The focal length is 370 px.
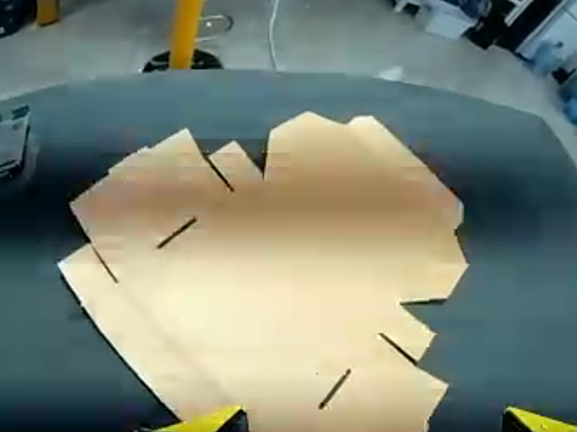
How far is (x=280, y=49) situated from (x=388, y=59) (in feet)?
2.299

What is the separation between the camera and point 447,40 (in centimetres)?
260.6

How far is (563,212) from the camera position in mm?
519

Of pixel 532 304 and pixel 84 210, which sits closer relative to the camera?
pixel 84 210

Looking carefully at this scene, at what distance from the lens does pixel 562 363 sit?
13.60 inches

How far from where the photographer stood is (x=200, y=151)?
371 millimetres

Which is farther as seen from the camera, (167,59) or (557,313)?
(167,59)

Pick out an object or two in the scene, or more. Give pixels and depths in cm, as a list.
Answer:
- box (278, 274): 31.7 cm

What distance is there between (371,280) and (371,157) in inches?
6.37

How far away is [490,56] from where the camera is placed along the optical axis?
9.158 ft

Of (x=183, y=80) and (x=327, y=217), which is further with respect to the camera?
(x=183, y=80)

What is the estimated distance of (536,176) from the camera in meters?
0.545

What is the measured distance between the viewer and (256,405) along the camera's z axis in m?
0.254

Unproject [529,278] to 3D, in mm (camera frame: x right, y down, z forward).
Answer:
(315, 75, 404)

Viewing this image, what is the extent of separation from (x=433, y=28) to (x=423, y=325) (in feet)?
9.644

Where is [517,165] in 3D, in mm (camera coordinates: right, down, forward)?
(379, -101, 536)

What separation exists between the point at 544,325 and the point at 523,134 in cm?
41.9

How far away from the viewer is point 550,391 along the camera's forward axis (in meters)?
0.319
